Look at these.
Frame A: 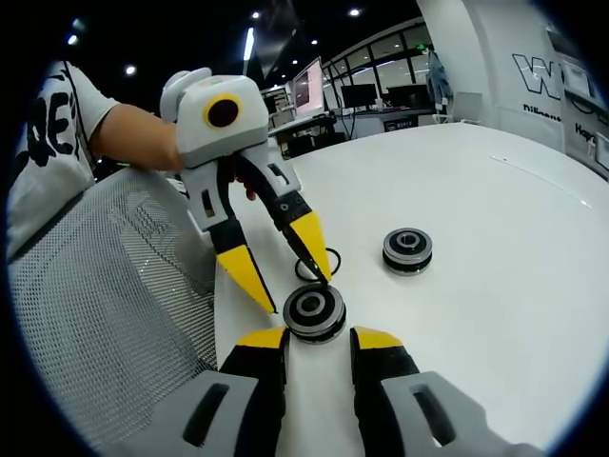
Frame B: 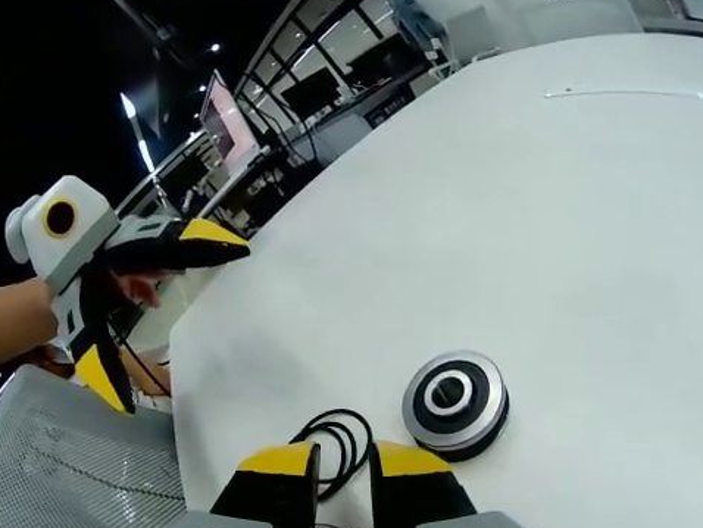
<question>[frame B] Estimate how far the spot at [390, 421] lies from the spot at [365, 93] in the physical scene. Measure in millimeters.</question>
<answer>approximately 2237 mm</answer>
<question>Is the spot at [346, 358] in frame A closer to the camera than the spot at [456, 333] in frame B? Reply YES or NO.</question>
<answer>YES</answer>
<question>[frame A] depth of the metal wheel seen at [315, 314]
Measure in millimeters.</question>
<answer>approximately 118 mm</answer>
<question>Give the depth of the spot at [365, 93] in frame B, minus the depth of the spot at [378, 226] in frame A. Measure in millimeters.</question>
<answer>1754 mm</answer>
